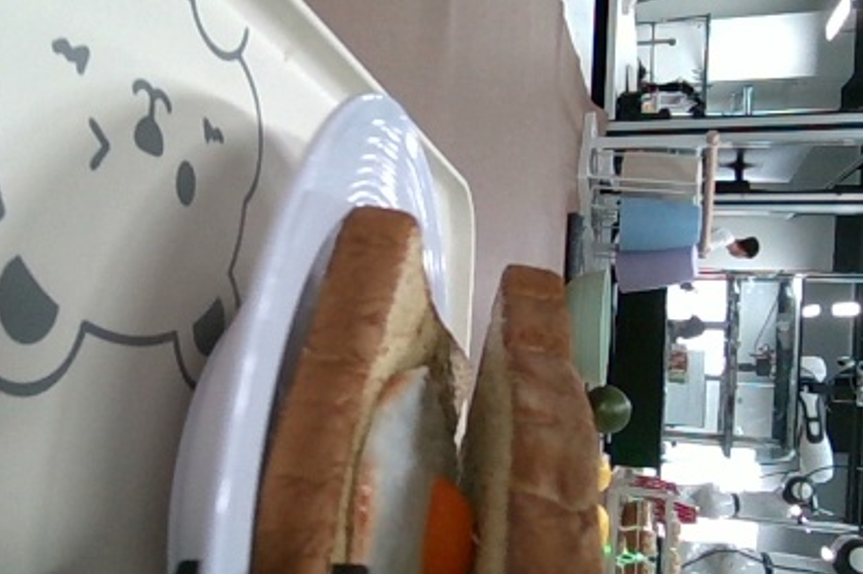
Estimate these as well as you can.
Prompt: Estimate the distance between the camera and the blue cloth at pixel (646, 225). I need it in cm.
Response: Approximately 118.3 centimeters.

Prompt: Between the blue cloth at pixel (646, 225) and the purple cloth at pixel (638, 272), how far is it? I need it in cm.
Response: Approximately 7.6 centimeters.

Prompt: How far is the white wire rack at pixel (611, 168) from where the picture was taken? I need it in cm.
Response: Approximately 122.9 centimeters.

